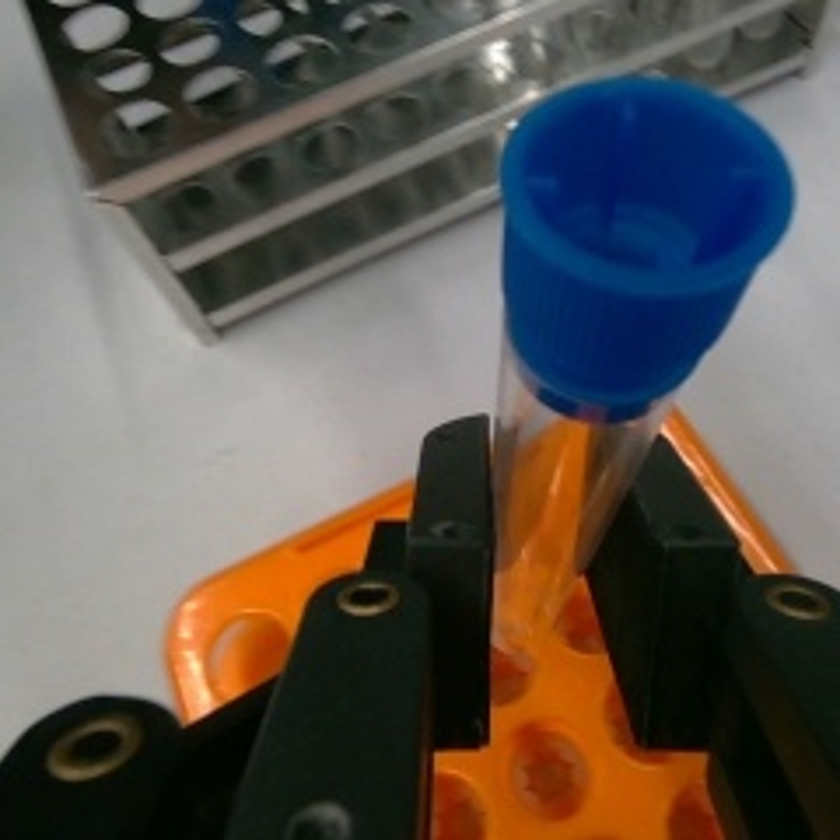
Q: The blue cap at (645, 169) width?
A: 1.6cm
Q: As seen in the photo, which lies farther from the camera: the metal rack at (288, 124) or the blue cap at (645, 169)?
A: the metal rack
